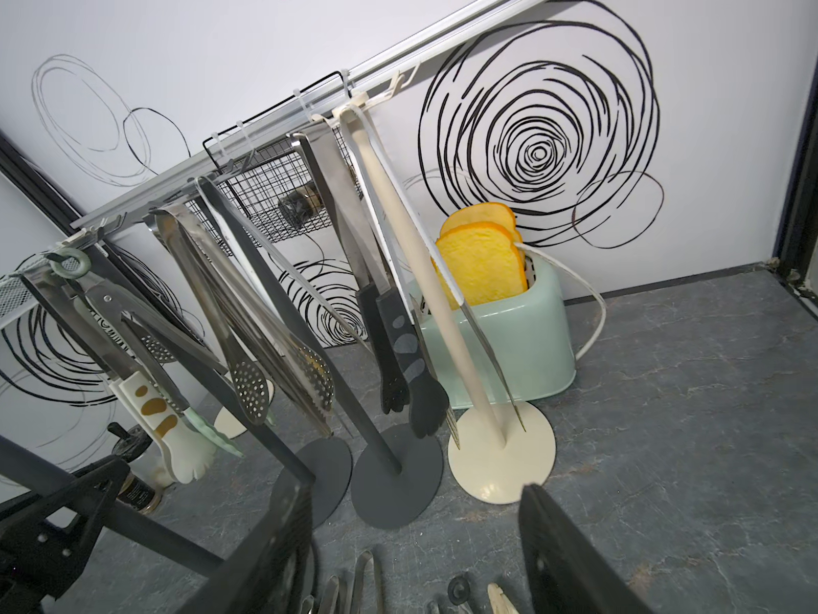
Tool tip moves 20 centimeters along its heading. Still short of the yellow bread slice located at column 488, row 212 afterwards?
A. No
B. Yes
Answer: B
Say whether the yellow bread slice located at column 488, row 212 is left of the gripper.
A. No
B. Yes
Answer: A
